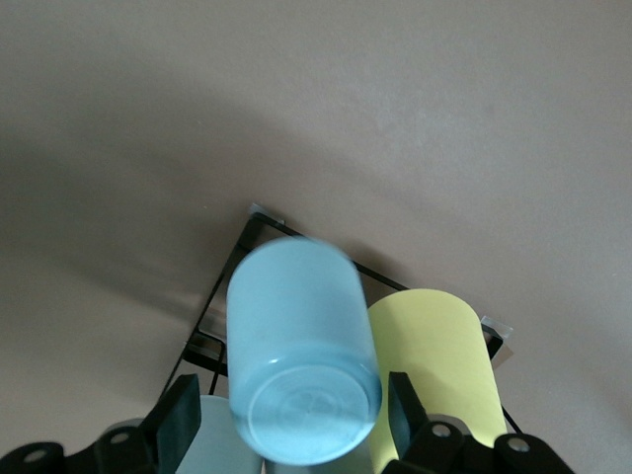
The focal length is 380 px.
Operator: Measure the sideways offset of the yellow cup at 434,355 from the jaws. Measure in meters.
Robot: 0.064 m right
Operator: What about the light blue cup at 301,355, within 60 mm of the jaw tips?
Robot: yep
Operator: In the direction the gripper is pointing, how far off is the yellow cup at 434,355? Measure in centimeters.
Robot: around 1.2 cm
